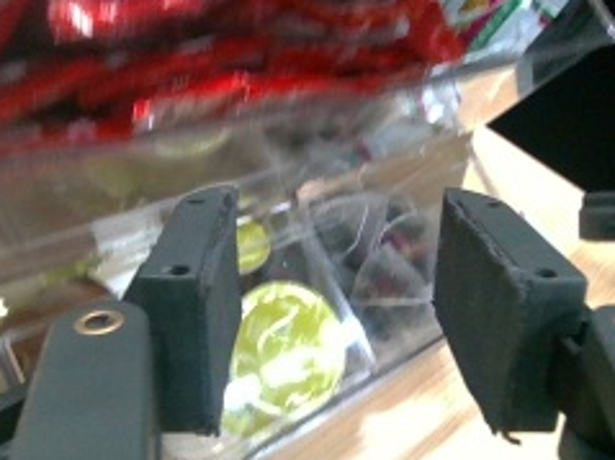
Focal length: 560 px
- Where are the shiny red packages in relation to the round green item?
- Above it in the view
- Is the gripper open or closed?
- It is open.
- Which sits closer to the camera, the spot seen at 281,353 or the point at 521,412, in this frame?
- the point at 521,412
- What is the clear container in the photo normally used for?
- It is normally used for holding and displaying small items.
